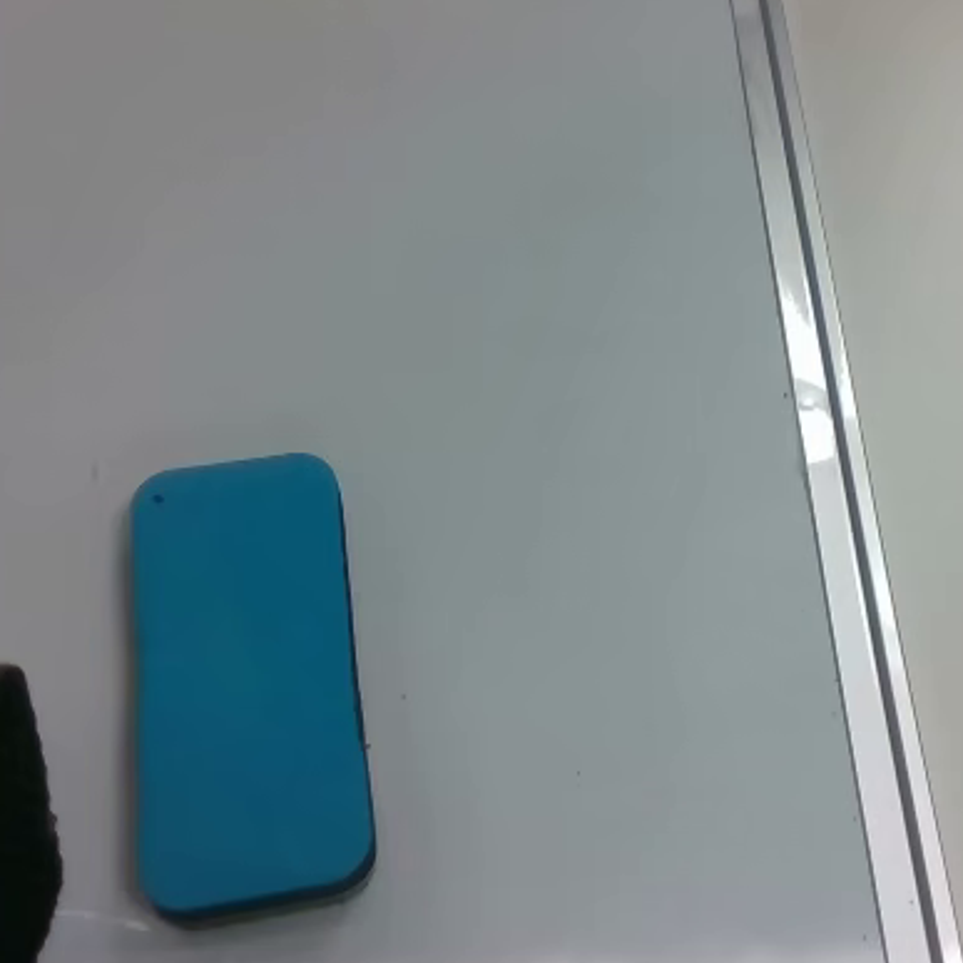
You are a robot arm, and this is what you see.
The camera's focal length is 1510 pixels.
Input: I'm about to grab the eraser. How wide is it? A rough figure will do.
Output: 6 cm
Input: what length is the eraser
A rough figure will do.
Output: 12 cm
